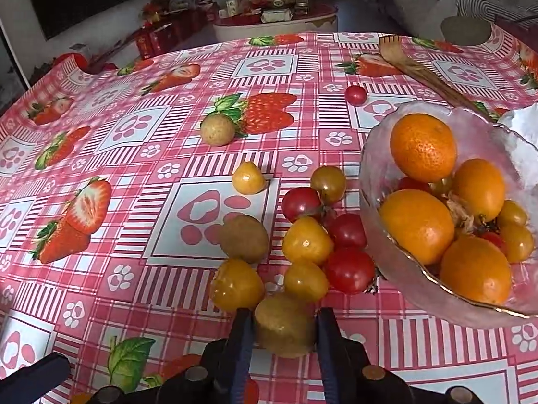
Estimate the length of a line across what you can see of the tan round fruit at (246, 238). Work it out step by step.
True span ≈ 2.6 cm
Endpoints: (218, 231), (268, 244)
Span in pixels = sqrt((268 - 218)^2 + (244 - 231)^2) = 52 px
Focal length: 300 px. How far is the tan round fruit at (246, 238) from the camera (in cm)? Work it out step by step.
Distance from the camera = focal length * true span / span in pixels = 300 * 2.6 / 52 = 15.0 cm
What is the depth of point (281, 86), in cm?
27.0
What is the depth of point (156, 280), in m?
0.152
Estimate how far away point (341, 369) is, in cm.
8.1
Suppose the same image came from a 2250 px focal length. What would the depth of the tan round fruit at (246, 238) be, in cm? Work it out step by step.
Distance from the camera = focal length * true span / span in pixels = 2250 * 2.6 / 52 = 112.5 cm
